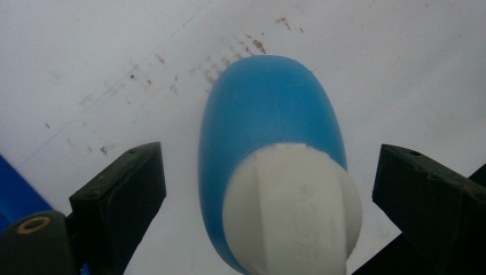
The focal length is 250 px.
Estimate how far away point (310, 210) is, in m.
0.050
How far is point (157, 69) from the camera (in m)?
0.237
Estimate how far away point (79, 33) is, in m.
0.233
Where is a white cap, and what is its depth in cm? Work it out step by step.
Pixel: (292, 205)
Opposite edges: (224, 209), (360, 209)
Apparent size = 360 - 224 = 136 px
Actual size: about 3.0 cm
Depth = focal length * actual size / apparent size = 250 * 3.0 / 136 = 5.5 cm
